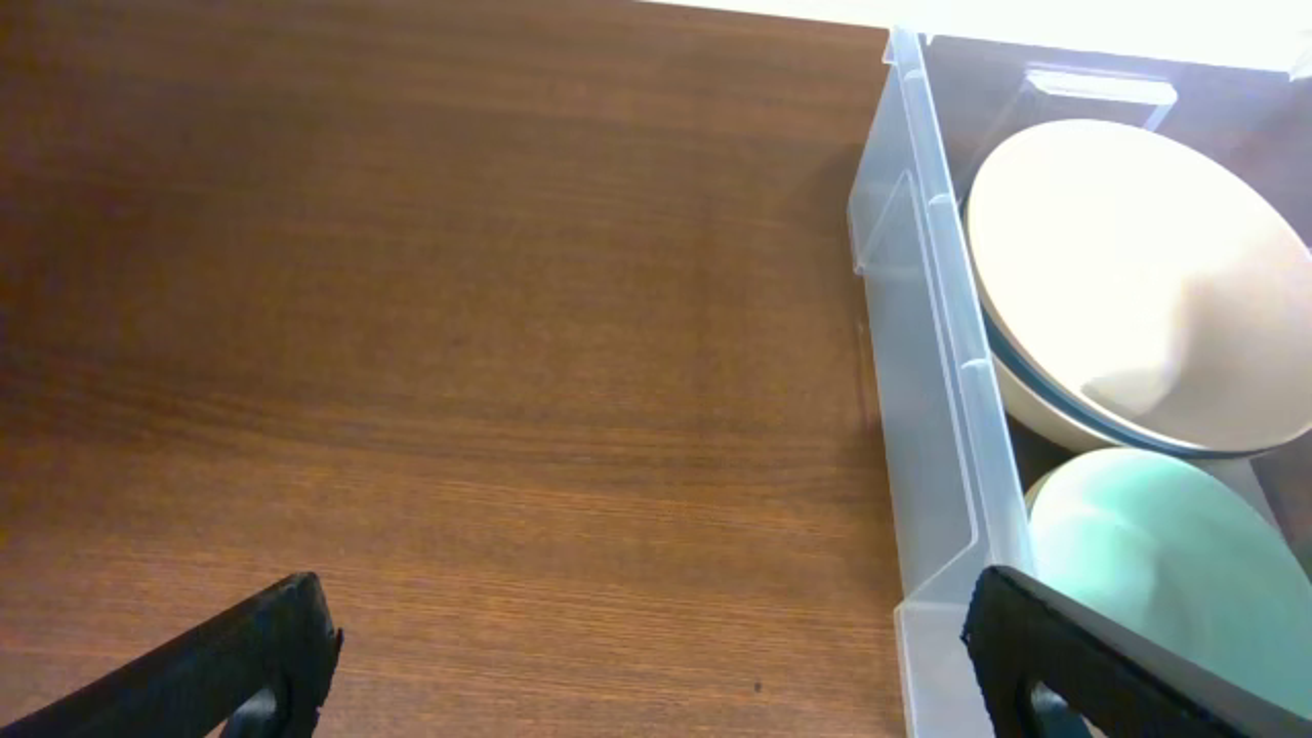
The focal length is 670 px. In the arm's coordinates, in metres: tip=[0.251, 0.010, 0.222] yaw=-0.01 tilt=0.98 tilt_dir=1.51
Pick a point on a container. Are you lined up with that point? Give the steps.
Container: pixel (923, 337)
Where the gripper would land if it went straight down: (617, 702)
Offset right in the image ≈ 0.134 m
Offset up in the image ≈ 0.147 m
Image right, in the arm's axes = (cos(yaw), sin(yaw)) = (cos(-0.01), sin(-0.01)) = (1.000, -0.010)
Image up, in the arm's axes = (-sin(yaw), cos(yaw)) = (0.010, 1.000)
Move = offset right * image right + offset up * image up = 0.134 * (1.000, -0.010) + 0.147 * (0.010, 1.000) = (0.135, 0.146) m
Goal = tip + move = (0.251, 0.010) + (0.135, 0.146) = (0.386, 0.156) m
Length of the move = sqrt(0.135^2 + 0.146^2) = 0.199 m
Lined up (within 0.02 m)? 0.199 >= 0.02, so no
